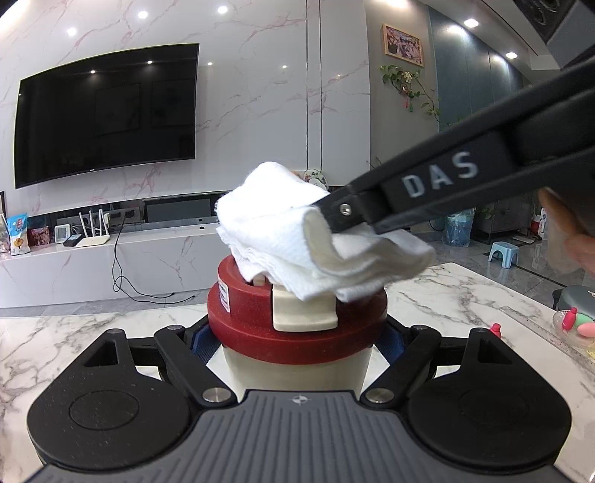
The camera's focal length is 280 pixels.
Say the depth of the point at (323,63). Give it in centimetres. 146.7 centimetres.
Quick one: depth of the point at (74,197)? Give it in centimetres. 115.1 centimetres.
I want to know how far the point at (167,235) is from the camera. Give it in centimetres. 124.3 centimetres.
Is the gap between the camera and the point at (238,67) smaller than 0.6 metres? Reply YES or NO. NO.
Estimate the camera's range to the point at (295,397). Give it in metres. 0.062 metres.
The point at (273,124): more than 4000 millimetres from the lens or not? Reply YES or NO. NO.
